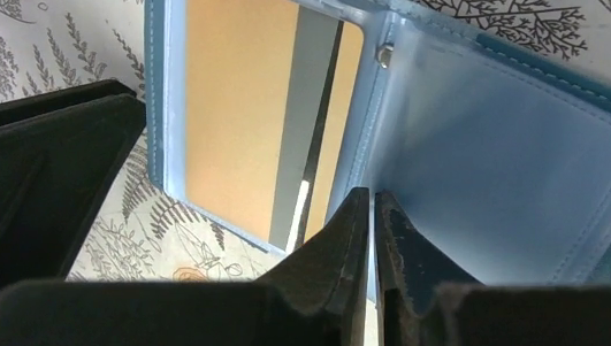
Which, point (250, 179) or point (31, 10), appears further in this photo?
point (31, 10)

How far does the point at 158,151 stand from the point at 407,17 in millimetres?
107

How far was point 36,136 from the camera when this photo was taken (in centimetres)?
17.3

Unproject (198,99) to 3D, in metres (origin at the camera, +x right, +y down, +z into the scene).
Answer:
(-0.033, -0.023, 0.161)

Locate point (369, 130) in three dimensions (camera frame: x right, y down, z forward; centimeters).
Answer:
(1.8, -1.2, 13.6)

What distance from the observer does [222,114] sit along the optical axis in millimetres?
158

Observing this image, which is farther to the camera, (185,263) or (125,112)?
(185,263)

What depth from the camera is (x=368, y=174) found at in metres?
0.142

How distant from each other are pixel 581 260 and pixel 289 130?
0.086m

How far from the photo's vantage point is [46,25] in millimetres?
224

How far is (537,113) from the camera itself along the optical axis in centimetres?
10.8

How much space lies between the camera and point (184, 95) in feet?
0.538

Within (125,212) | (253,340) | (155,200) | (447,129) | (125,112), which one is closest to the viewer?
(253,340)

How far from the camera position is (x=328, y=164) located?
145 millimetres

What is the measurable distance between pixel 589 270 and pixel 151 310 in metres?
0.117

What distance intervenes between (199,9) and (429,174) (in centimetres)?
7.9

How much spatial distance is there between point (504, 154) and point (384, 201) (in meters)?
0.032

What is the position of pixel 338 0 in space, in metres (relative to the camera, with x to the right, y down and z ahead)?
(0.008, -0.042, 0.120)

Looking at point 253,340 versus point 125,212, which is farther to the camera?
point 125,212

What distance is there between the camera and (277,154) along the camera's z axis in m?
0.153

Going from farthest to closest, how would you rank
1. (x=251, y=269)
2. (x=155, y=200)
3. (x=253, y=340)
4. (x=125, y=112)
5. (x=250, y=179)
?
(x=155, y=200), (x=251, y=269), (x=125, y=112), (x=250, y=179), (x=253, y=340)

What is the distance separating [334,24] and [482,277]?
0.265 ft

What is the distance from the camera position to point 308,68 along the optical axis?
0.132 meters
